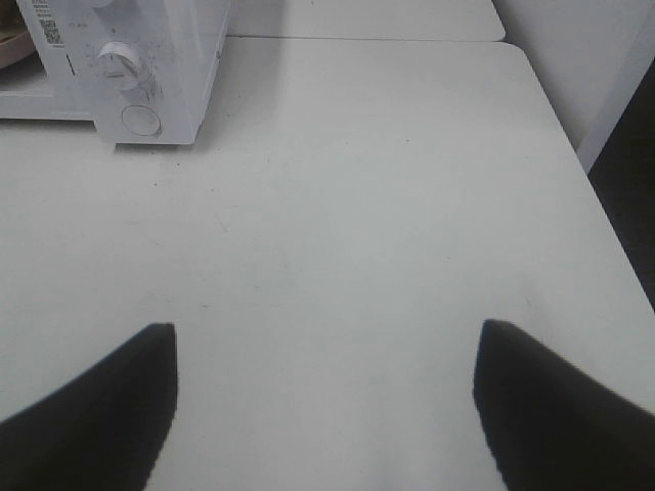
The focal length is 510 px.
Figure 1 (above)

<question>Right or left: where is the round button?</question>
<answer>Left</answer>
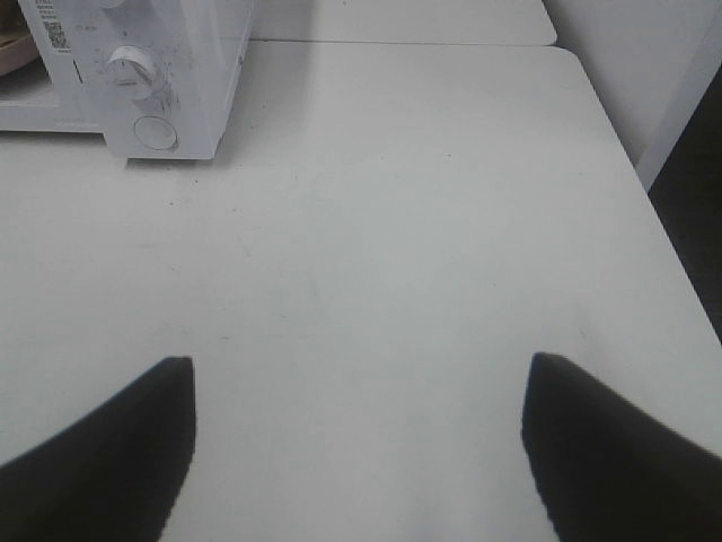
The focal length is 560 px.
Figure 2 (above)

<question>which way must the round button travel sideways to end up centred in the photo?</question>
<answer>Right</answer>
